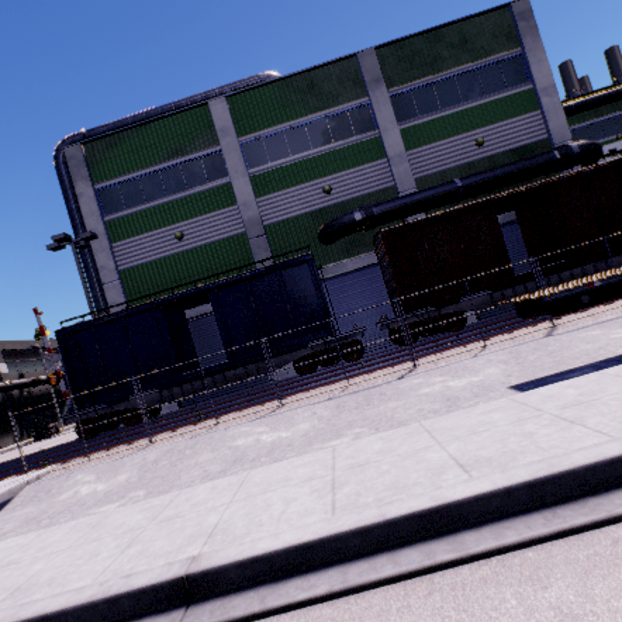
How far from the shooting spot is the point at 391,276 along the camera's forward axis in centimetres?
1846

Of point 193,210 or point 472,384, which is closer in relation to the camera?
point 472,384

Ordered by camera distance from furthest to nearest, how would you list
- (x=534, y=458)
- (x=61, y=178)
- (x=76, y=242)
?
(x=61, y=178)
(x=76, y=242)
(x=534, y=458)

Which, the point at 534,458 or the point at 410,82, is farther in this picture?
the point at 410,82

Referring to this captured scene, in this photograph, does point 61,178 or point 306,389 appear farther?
point 61,178

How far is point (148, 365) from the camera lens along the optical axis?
60.0 ft

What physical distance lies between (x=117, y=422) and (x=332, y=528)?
17.2m

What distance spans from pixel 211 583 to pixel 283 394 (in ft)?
35.6

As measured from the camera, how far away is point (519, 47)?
2342 cm

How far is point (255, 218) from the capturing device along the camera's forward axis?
23406 millimetres

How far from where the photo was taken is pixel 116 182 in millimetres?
24078

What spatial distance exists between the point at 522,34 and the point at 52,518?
27.9 m

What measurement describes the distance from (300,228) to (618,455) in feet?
68.7

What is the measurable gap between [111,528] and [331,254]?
19.0 metres

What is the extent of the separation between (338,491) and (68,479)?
10.9 m

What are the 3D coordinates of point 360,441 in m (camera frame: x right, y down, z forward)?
(0.69, 1.81, 6.17)

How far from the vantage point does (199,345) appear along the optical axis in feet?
77.6

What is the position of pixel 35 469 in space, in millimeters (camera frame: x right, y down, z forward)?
(-9079, 5227, 14604)

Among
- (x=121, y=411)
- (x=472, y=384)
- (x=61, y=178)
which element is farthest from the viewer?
(x=61, y=178)

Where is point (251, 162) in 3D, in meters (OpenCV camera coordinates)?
(-3.14, -7.72, 23.91)

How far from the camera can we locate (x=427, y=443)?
17.0ft

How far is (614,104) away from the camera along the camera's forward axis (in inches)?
1534

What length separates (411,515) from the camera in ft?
11.4
